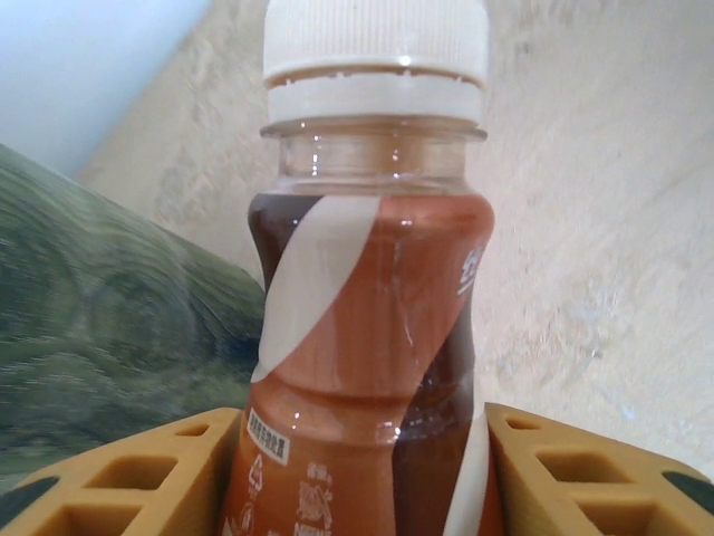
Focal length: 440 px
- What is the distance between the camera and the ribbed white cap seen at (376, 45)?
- 6.0 centimeters
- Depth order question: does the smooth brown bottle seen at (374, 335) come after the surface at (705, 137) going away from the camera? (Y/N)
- N
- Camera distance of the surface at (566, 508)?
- 5.4 centimeters
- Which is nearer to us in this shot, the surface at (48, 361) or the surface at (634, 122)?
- the surface at (48, 361)
